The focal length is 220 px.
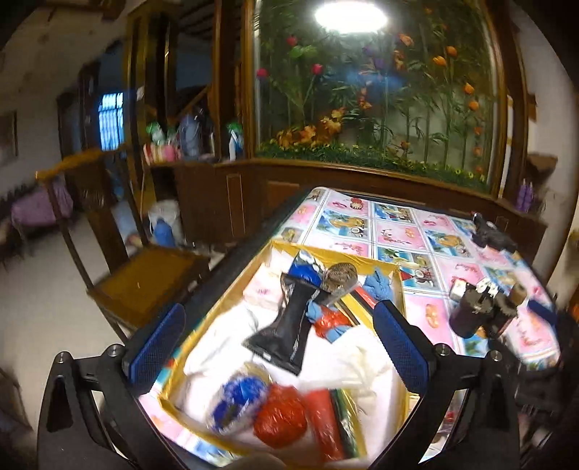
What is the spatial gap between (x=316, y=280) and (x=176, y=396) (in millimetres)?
238

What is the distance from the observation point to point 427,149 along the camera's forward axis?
1.141 m

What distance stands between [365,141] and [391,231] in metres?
0.994

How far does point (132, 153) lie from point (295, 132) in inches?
64.19

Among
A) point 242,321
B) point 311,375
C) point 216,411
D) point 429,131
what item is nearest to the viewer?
point 216,411

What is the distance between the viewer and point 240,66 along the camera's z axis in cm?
124.6

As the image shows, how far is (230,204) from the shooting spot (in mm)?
1591

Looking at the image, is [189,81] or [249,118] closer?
[249,118]

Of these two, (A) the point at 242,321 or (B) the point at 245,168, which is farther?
(B) the point at 245,168

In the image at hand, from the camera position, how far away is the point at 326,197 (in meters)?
0.685

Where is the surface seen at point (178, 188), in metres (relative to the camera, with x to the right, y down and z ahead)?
(-0.801, -0.401, 1.634)

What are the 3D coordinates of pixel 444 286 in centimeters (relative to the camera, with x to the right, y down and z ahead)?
(30.6, 9.0, 32.4)

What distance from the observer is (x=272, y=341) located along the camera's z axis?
0.745 ft

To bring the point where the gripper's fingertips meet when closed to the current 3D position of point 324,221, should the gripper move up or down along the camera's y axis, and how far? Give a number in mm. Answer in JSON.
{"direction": "up", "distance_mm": 76}

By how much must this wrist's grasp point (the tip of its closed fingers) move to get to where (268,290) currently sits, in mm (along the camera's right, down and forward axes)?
(-14, 40, 182)

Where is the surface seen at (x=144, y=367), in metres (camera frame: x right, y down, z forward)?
(-0.050, 0.048, 0.062)

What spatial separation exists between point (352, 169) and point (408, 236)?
91.1 centimetres

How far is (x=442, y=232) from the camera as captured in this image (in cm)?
51.0

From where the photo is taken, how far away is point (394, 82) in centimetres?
99.7

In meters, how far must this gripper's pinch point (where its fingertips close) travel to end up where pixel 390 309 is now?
0.065

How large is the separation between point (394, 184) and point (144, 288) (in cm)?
142.4

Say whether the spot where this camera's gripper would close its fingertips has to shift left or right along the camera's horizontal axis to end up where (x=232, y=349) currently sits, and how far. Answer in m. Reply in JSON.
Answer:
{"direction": "left", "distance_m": 0.052}

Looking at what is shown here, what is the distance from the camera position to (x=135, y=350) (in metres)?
0.063

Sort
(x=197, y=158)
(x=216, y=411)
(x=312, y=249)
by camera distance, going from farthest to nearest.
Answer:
(x=197, y=158)
(x=312, y=249)
(x=216, y=411)

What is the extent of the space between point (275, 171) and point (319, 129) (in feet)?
1.347

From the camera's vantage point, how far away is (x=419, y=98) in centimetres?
99.7
